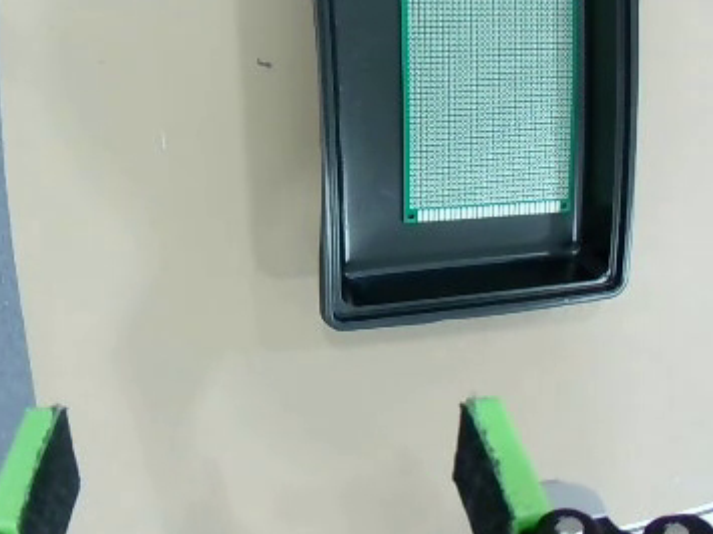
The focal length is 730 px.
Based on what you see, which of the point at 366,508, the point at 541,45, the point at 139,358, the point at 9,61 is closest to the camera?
the point at 9,61

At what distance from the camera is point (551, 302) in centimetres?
31.4

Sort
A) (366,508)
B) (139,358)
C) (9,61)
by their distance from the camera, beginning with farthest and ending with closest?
(366,508)
(139,358)
(9,61)

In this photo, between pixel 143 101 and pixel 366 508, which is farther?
pixel 366 508

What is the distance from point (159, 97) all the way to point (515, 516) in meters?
0.230

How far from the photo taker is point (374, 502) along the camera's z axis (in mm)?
374

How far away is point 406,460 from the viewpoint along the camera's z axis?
0.367 m

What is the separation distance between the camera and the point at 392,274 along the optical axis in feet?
1.063

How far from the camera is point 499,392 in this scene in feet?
1.184

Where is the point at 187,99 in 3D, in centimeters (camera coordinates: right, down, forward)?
(-6.9, -6.9, 28.5)

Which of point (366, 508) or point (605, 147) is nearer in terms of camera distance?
point (605, 147)

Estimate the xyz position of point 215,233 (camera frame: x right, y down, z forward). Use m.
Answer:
(-0.060, -0.014, 0.308)

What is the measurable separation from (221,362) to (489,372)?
131mm

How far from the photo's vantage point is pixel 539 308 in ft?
1.029

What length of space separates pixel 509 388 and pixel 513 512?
0.256 meters

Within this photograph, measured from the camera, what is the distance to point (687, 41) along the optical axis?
313 millimetres

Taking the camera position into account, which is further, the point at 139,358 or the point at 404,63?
the point at 139,358

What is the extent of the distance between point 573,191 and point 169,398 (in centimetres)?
21.2

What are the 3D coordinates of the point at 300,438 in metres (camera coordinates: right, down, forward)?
(-0.026, 0.085, 0.352)

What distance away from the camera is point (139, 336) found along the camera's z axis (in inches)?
12.55

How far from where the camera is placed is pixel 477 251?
32.9 cm

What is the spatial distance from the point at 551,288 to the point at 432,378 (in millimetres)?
76

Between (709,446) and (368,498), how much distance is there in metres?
0.216
